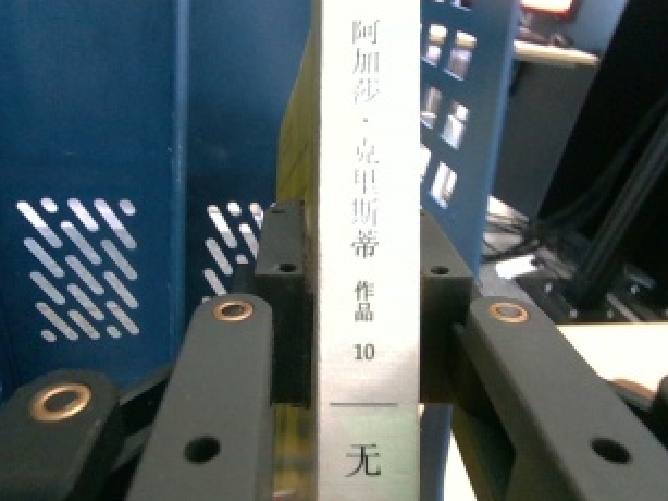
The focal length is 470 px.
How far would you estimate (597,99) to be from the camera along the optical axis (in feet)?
4.79

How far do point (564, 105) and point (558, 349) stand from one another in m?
1.75

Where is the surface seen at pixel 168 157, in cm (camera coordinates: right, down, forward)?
(-7.3, -4.1, 20.5)

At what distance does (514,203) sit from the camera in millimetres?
1877

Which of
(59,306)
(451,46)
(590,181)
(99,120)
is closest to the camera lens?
(451,46)

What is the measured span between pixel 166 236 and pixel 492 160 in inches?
6.23

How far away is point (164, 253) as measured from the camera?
9.10 inches

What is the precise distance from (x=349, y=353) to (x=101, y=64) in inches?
6.49

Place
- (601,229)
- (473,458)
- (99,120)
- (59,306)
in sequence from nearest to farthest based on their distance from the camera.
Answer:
1. (473,458)
2. (99,120)
3. (59,306)
4. (601,229)

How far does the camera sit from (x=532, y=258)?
6.002ft

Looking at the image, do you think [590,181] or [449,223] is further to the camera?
[590,181]

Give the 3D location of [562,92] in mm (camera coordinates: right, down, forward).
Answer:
(756, -524, 1590)

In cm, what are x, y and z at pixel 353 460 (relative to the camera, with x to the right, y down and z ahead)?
(0.3, 3.2, 7.3)

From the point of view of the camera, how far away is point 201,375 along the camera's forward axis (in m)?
0.06

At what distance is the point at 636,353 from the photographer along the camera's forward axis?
16.65 inches

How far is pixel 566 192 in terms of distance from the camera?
169.0 cm

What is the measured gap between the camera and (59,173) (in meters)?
0.20

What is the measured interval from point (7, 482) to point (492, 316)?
66 mm

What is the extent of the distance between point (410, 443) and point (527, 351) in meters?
0.02

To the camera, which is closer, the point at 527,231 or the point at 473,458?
the point at 473,458

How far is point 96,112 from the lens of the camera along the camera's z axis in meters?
0.19

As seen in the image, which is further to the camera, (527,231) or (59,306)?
(527,231)

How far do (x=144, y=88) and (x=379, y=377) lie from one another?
0.16 meters
